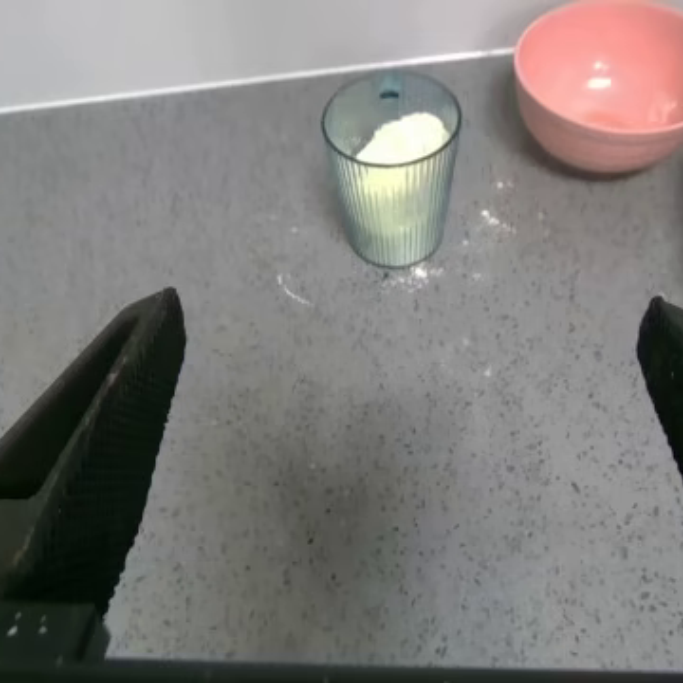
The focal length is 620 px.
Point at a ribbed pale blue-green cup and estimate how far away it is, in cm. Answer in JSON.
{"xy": [391, 192], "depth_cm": 36.8}
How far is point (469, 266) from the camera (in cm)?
44.0
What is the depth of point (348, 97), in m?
0.387
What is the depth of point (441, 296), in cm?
42.9
